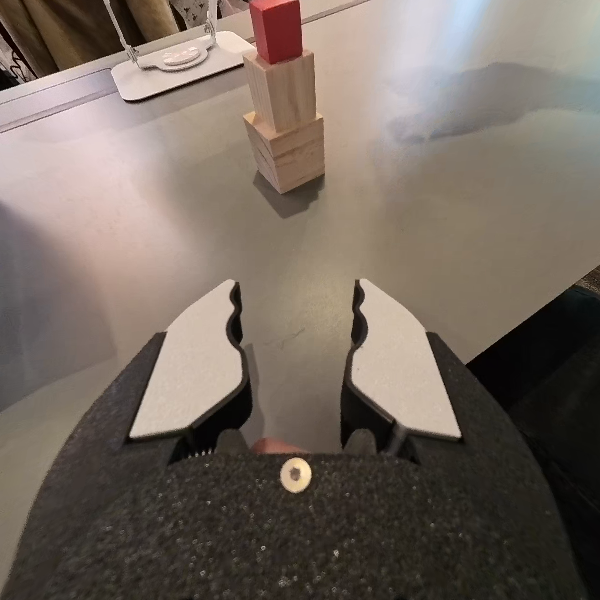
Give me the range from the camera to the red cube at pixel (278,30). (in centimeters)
Maybe 15.9 cm.
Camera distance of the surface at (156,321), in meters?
I'd estimate 0.185 m.
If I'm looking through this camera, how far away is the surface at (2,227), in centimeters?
Somewhere near 25.7 cm.
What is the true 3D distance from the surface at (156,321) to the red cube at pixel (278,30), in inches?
My estimate is 8.2 in.
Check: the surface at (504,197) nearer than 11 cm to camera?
nope
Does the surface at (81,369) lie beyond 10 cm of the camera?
yep
